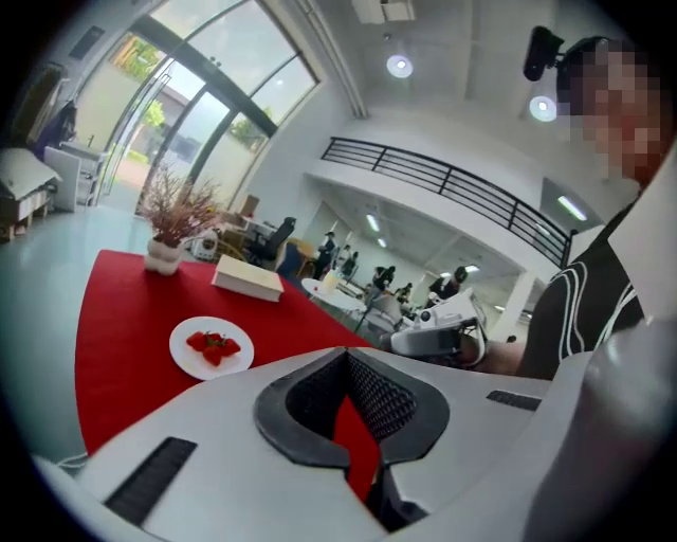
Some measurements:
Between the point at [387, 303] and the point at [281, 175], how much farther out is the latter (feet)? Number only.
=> 3.2
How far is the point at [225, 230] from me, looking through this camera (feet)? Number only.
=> 7.1
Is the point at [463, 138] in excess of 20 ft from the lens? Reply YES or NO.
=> NO.
